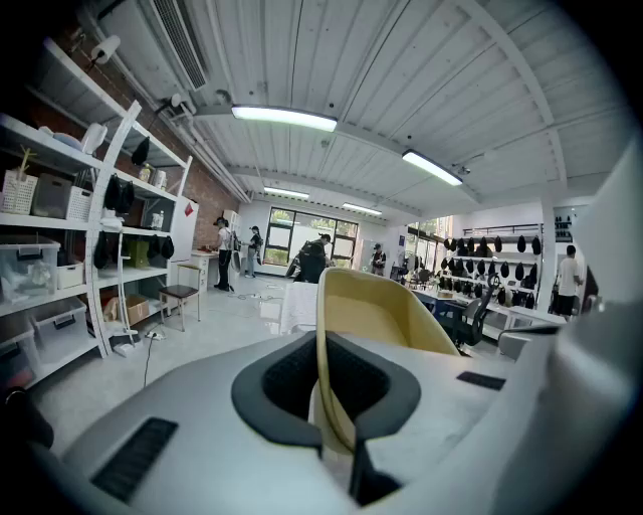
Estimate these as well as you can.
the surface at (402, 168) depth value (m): 2.52
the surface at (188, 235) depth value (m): 1.78
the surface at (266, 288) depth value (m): 3.75
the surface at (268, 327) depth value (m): 1.95
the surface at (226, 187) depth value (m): 3.74
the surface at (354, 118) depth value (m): 1.61
